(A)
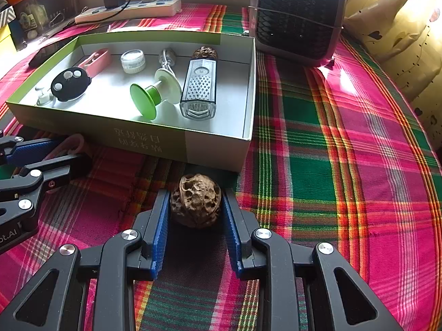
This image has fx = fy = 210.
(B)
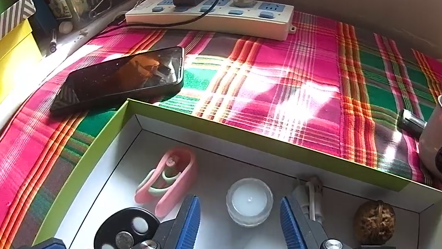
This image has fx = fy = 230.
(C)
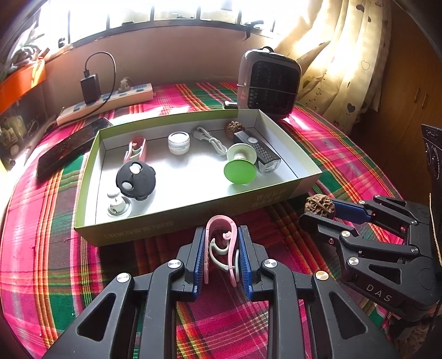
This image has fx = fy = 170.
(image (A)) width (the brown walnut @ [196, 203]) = 2.8 centimetres
